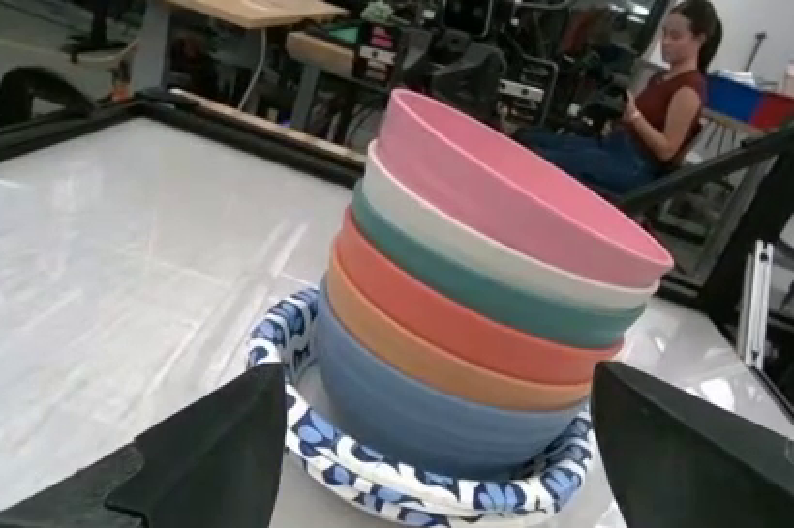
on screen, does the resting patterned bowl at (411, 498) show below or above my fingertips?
Below
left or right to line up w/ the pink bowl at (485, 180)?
Right
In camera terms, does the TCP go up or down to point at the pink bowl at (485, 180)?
Up
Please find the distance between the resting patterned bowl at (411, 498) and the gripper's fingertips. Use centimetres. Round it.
Around 16cm
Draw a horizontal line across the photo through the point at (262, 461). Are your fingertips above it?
Yes
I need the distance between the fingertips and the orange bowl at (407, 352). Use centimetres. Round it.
Around 16cm
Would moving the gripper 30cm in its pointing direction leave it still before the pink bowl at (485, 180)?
No
